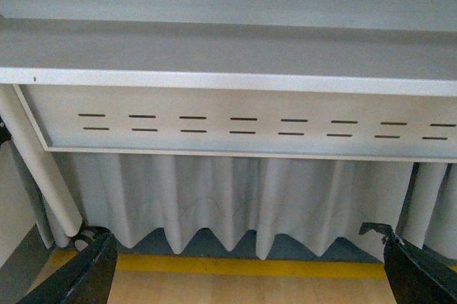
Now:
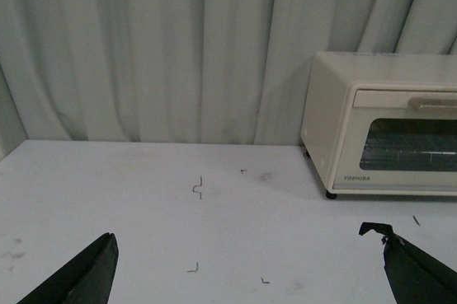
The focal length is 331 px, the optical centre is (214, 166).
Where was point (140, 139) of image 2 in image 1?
hidden
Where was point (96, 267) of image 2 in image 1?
on the gripper
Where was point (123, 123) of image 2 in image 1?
hidden
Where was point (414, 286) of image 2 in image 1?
on the gripper
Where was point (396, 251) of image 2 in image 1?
on the gripper
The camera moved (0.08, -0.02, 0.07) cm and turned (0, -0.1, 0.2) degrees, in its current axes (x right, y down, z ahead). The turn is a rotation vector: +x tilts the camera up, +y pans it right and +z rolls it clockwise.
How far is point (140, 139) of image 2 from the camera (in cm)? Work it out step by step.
Same point in image 1: hidden, so can't triangulate
Estimated depth ≈ 70.9 cm
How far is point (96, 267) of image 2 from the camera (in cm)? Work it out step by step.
Same point in image 1: it moves with the camera, so can't triangulate
Estimated depth ≈ 8.4 cm
